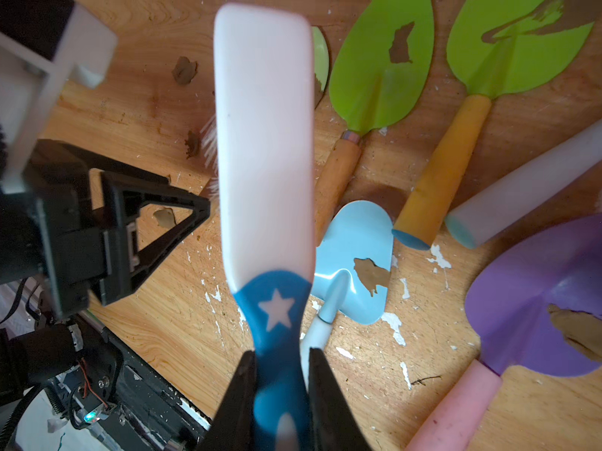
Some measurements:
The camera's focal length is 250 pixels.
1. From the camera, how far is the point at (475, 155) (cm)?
Around 18.8 cm.
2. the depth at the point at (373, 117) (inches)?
Around 8.2 in.
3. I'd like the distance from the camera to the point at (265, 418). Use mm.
Around 64 mm.
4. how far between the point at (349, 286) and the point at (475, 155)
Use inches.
Around 5.1 in.
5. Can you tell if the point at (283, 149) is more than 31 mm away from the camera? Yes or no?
Yes.
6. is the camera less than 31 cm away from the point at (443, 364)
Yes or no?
Yes.
